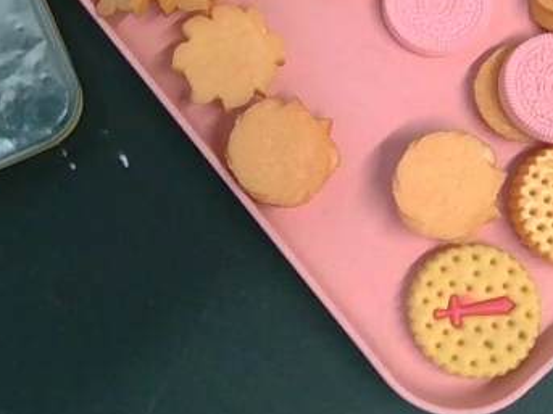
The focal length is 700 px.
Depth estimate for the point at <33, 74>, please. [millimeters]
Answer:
Looks like 285 mm.
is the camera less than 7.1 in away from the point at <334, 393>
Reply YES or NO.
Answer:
NO.
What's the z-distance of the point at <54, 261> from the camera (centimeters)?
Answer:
Depth: 27.7 cm.
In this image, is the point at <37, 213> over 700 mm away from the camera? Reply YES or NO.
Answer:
NO.
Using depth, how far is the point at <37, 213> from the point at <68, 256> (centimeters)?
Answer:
Just about 2.2 cm.
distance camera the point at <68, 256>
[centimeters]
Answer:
The camera is 27.7 cm from the point at <68, 256>.
